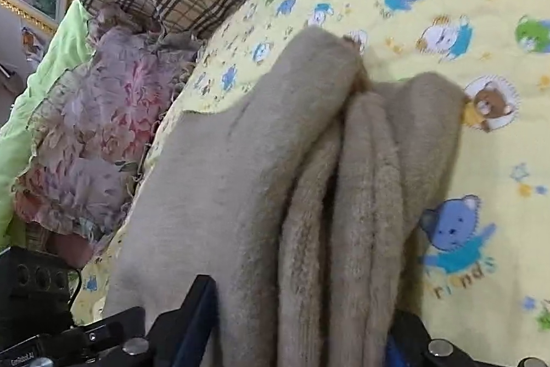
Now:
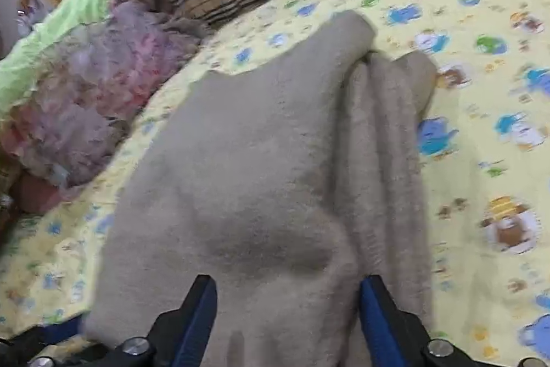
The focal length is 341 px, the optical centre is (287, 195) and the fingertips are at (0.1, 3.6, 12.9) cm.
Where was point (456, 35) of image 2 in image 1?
[485, 23]
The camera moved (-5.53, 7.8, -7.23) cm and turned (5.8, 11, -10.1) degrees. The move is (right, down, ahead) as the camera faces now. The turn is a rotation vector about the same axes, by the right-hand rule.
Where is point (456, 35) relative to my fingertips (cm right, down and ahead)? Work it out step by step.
Match in image 1: (485, 23)
Lens distortion: too large to triangulate
Depth ~ 24.5 cm
Right of the camera ~ 14.7 cm
Down from the camera ~ -13.8 cm
From the fingertips = (right, down, depth) - fingertips = (14.7, -13.8, 24.5) - (0.1, 3.6, 12.9) = (14.6, -17.4, 11.6) cm
Would the fingertips close on that exact spot? no
